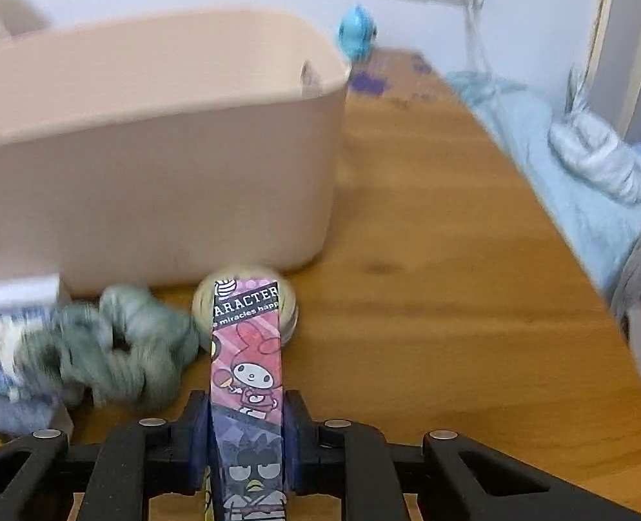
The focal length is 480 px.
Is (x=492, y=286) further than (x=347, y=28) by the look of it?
No

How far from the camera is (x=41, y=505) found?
0.06 m

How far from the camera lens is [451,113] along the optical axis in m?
0.49

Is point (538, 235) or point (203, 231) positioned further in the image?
point (538, 235)

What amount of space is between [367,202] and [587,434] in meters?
0.22

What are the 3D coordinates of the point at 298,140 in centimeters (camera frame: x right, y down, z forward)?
(-0.9, -5.5, 21.5)

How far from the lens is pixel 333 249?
30.9 cm

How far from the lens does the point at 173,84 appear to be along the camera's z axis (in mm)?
363

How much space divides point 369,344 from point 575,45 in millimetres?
712

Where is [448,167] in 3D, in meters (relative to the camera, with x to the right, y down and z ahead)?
(0.112, -0.080, 0.402)

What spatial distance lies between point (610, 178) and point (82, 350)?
606 millimetres

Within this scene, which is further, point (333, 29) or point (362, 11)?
point (333, 29)

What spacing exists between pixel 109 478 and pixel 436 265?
10.39 inches

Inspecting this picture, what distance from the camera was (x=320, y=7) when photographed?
0.61m

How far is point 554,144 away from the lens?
0.58 meters

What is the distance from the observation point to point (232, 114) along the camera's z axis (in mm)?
194

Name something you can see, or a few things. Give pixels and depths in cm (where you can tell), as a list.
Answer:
- small white box (11,293): 21.9 cm
- green scrunchie (121,348)
- round tin (289,300)
- long narrow cartoon-character box (248,386): 12.4 cm

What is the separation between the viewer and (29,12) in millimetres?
537
